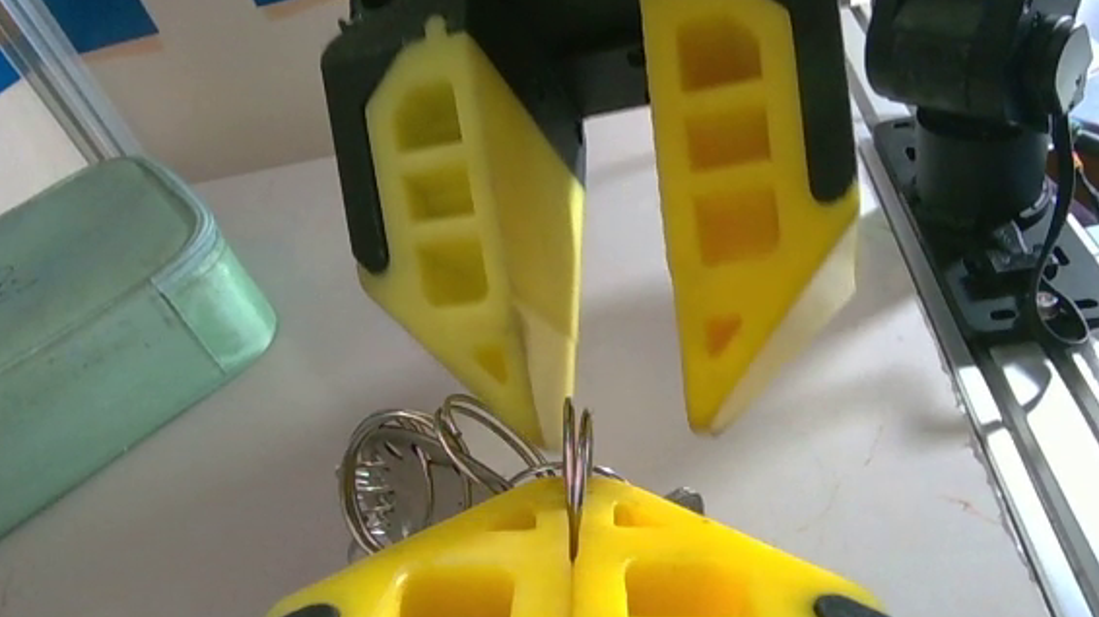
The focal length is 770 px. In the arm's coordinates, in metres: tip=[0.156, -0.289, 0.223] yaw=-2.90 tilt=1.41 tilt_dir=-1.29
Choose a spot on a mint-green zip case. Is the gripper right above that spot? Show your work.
Mint-green zip case: pixel (99, 307)
Where the gripper would land: below the picture
Offset right in the picture ~ -0.309 m
Offset up in the picture ~ 0.272 m
Picture right, in the arm's axes = (cos(yaw), sin(yaw)) = (cos(-2.90), sin(-2.90)) = (-0.971, -0.239)
Picture up, in the arm's axes = (-sin(yaw), cos(yaw)) = (0.239, -0.971)
Move = offset right * picture right + offset up * picture up = -0.309 * (-0.971, -0.239) + 0.272 * (0.239, -0.971) = (0.365, -0.190) m
Target = tip + move = (0.156, -0.289) + (0.365, -0.190) = (0.521, -0.479) m
Length of the move = sqrt(0.365**2 + (-0.190)**2) = 0.411 m
Lined up (within 0.02 m)? 0.411 >= 0.02, so no
